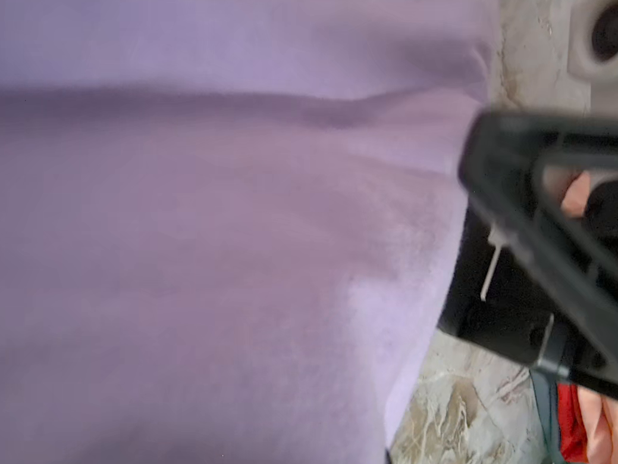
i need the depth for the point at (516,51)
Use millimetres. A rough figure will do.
About 233 millimeters
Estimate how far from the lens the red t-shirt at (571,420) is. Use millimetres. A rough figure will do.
About 304 millimeters
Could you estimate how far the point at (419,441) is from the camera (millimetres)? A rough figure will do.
About 222 millimeters
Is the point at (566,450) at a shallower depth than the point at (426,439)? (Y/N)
N
